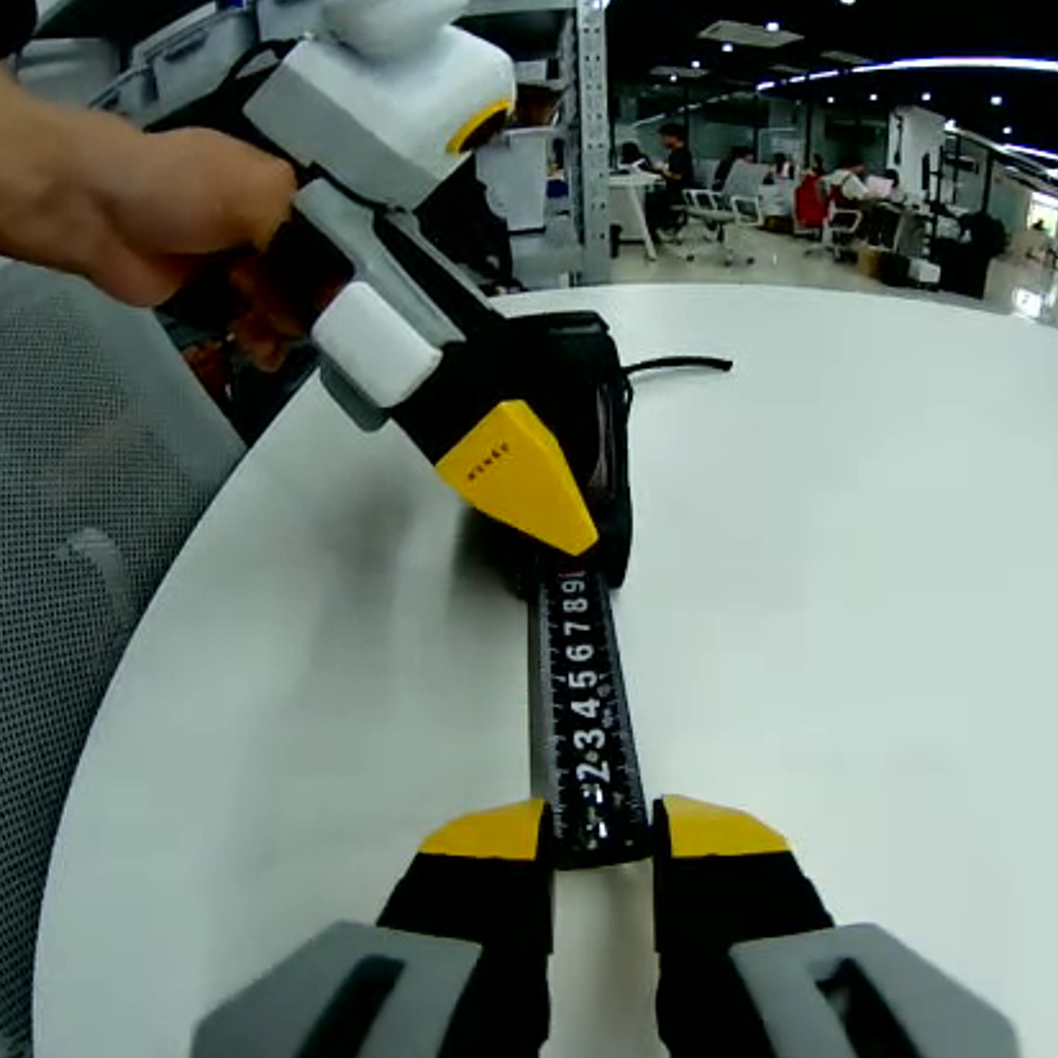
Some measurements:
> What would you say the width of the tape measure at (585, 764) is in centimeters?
2.5 centimeters.
